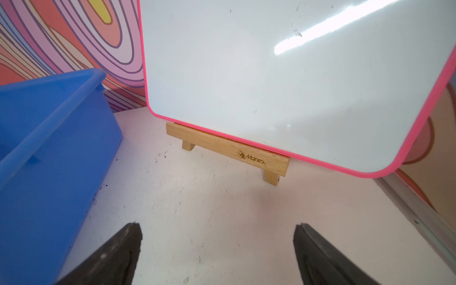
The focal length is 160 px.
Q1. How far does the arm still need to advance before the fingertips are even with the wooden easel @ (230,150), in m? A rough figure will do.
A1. 0.13 m

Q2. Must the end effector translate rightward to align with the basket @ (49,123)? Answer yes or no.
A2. no

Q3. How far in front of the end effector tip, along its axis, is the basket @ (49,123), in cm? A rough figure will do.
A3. 11 cm

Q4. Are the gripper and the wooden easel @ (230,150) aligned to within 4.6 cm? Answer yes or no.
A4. yes

